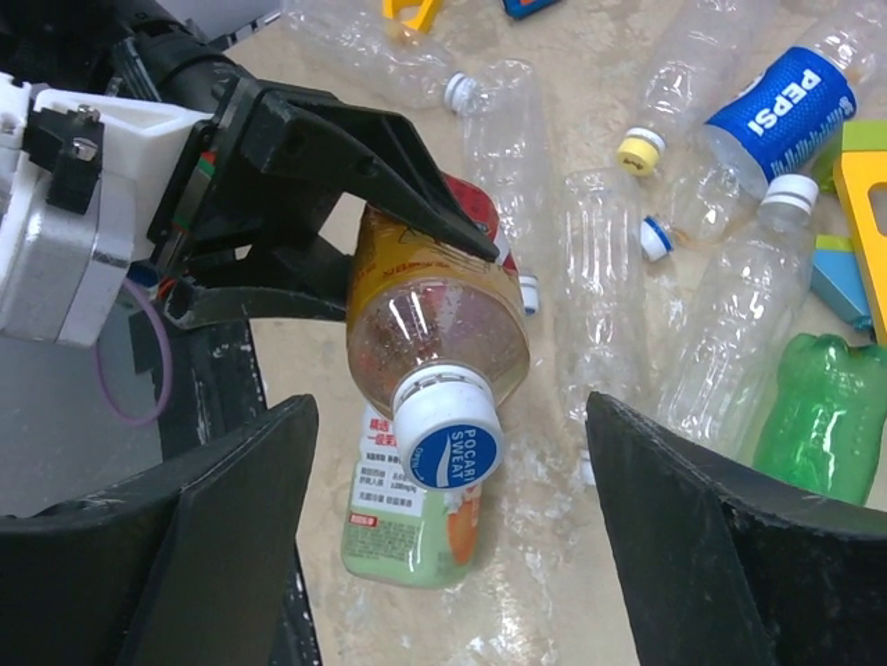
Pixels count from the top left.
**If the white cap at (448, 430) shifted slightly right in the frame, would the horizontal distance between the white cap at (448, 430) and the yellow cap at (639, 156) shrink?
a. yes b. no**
a. yes

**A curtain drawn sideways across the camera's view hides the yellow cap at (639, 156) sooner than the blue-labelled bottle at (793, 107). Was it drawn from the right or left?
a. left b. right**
a. left

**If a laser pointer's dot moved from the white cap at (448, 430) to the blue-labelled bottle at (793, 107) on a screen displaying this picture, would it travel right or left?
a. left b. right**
b. right

